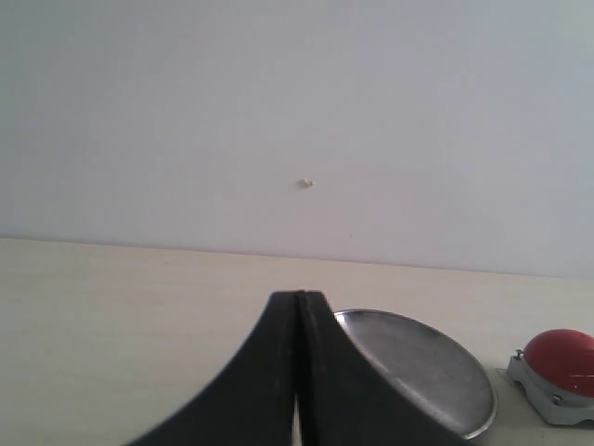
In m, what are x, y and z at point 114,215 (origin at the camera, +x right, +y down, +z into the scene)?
(-0.260, 0.019, 0.662)

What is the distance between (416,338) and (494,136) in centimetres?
34.3

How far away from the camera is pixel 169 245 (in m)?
0.692

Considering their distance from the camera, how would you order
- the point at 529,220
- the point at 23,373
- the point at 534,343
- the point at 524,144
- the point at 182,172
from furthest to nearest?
the point at 529,220, the point at 524,144, the point at 182,172, the point at 534,343, the point at 23,373

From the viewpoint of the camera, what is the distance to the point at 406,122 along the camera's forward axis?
67.2cm

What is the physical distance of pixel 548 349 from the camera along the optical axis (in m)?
0.475

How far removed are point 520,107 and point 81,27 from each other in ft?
2.017

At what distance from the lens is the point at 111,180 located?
2.110 feet

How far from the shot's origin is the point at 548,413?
0.454 metres

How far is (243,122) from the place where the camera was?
63.8 cm

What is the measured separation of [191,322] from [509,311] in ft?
1.487

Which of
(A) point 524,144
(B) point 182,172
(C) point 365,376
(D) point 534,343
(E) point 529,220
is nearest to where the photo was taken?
(C) point 365,376

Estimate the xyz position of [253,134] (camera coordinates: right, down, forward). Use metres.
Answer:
(-0.058, -0.096, 0.646)

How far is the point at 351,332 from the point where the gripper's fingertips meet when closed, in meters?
0.437

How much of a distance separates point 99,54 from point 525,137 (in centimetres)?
61.9

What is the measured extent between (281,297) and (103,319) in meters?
0.460

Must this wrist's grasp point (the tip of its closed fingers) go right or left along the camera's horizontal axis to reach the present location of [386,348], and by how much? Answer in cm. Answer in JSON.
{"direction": "right", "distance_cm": 10.4}

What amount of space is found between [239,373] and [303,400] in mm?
23

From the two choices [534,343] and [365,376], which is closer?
[365,376]

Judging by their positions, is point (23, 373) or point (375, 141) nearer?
point (23, 373)

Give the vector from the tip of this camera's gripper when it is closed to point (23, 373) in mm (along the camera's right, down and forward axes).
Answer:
(-245, 122, 294)

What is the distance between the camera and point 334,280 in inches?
26.67

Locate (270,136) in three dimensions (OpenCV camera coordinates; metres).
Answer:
(-0.035, -0.094, 0.651)

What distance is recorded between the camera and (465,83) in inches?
26.07

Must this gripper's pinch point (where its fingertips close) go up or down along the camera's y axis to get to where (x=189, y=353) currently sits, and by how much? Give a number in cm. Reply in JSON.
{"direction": "down", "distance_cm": 12.4}

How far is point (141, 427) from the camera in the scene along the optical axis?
37.8 centimetres
